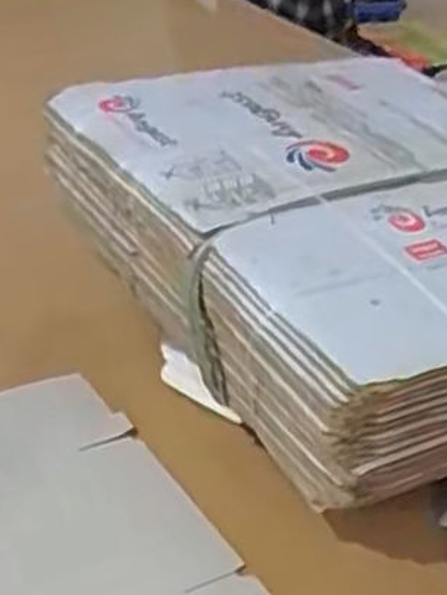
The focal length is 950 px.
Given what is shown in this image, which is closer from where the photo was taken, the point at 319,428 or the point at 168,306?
the point at 319,428

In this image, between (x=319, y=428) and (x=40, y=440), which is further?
(x=40, y=440)

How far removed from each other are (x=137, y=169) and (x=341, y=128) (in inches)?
8.32

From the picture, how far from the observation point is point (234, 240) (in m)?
0.74

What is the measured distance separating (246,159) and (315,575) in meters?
0.38

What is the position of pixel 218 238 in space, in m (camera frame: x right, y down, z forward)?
(-0.003, -0.043, 0.740)

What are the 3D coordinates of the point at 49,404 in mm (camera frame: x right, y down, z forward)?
(-148, 93, 825)

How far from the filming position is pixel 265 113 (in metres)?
0.95

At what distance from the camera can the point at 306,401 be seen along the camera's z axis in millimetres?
636

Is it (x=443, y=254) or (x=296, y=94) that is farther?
(x=296, y=94)

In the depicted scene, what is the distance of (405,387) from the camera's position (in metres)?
0.63

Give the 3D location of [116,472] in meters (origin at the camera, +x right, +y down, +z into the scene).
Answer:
(-0.083, 0.136, 0.740)

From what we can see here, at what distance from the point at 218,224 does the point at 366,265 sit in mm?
122

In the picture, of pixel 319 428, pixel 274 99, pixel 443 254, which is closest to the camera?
pixel 319 428

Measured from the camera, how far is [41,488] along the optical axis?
2.365 feet

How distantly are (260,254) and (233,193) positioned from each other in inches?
3.46

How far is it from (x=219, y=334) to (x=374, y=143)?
30.8 cm

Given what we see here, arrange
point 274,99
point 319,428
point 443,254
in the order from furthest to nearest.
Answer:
point 274,99 > point 443,254 > point 319,428

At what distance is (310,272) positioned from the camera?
2.321 ft

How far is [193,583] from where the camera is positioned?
2.092 ft

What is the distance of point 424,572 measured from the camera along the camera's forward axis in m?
0.66

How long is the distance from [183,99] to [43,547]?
48.3 cm

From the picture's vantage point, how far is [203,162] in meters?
0.83
